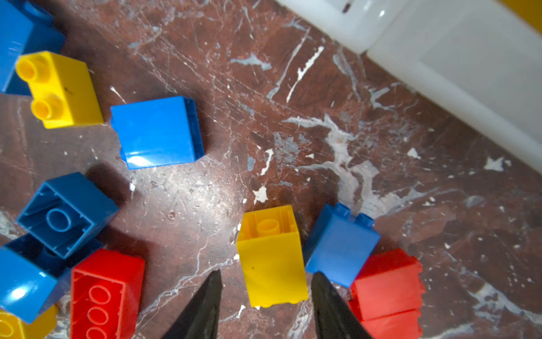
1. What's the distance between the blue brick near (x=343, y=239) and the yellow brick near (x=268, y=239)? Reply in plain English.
Roughly 48 mm in a straight line.
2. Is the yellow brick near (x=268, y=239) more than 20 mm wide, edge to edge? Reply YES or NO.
YES
